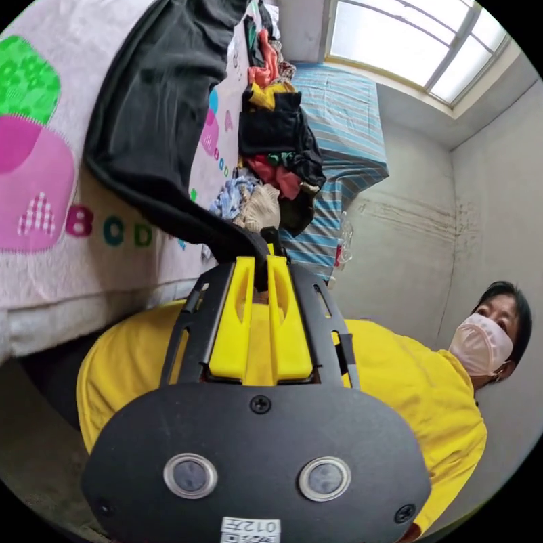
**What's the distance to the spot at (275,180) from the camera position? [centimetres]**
about 101.2 cm

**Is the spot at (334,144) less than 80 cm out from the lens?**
no

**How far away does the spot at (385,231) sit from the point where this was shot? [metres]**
about 2.313 m

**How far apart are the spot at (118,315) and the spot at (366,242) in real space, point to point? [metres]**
about 2.609 m

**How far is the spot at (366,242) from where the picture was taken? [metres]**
about 2.340 m

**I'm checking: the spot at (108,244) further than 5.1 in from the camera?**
yes

